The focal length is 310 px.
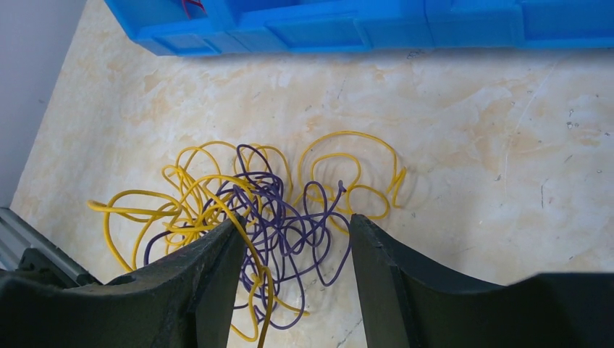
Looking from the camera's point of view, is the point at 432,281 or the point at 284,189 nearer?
the point at 432,281

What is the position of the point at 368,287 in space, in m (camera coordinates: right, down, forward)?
(0.022, 0.040, 0.111)

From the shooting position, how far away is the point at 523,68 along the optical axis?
178 millimetres

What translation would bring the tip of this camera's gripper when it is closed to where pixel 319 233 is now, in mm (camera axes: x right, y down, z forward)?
(13, 20, 71)

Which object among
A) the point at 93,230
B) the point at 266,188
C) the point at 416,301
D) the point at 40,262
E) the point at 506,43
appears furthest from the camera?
the point at 40,262

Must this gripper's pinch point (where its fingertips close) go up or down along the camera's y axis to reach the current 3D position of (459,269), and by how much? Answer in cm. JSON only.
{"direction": "down", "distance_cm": 3.1}

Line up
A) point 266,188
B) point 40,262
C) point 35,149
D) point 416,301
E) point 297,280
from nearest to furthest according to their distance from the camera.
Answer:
point 416,301 < point 297,280 < point 266,188 < point 40,262 < point 35,149

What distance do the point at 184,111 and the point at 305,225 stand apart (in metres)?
0.205

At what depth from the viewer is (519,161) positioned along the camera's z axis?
169 millimetres

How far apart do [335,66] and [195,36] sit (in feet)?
0.424

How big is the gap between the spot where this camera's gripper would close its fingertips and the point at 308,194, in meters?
0.084

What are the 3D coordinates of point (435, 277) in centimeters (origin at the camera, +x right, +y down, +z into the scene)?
(3.1, 2.4, 7.5)

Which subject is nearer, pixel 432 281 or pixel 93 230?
pixel 432 281

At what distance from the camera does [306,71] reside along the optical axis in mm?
263

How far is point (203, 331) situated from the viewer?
0.086m

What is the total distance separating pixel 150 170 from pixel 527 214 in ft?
1.134

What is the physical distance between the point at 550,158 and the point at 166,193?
318 mm

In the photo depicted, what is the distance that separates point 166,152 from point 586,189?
0.349m

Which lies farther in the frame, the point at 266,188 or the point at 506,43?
the point at 266,188

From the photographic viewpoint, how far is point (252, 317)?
0.744ft

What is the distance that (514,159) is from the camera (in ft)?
0.559

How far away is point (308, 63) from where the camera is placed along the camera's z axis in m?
0.264

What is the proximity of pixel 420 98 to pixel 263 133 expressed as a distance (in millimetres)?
131

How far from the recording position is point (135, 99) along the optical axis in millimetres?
403

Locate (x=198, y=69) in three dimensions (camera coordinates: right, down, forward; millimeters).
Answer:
(-121, -118, 345)

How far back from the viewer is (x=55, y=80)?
60.9 centimetres

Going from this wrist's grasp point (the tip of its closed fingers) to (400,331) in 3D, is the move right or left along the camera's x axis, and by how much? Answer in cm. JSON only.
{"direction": "right", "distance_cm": 2.7}
